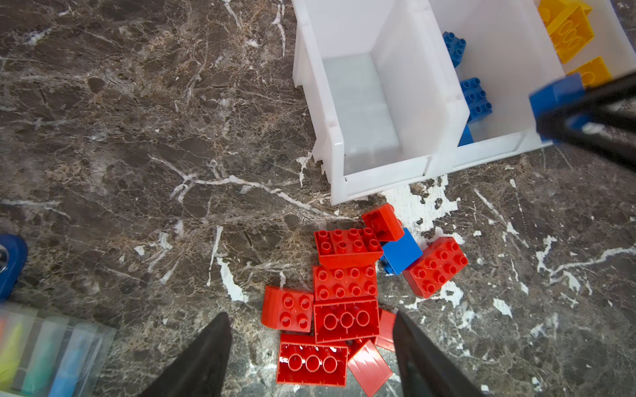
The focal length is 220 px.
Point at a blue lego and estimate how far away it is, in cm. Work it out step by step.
Location: (402, 251)
Endpoints: (384, 265), (414, 240)
Size in the image = √((414 − 384)² + (265 − 240)²) = 39 px
True size ≈ 4.1 cm
Distance = focal length × true size ÷ size in the image = 220 × 4.1 ÷ 39 = 23.1 cm
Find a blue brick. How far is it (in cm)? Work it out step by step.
Location: (480, 106)
Endpoints: (473, 78), (480, 119)
Size in the image = √((480 − 473)² + (119 − 78)²) = 42 px
True size ≈ 4.9 cm
Distance = focal length × true size ÷ size in the image = 220 × 4.9 ÷ 42 = 25.7 cm
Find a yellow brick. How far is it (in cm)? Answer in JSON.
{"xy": [570, 32], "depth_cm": 25.8}
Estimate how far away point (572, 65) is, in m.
0.282
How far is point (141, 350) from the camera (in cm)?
20.2
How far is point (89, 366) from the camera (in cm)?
18.9
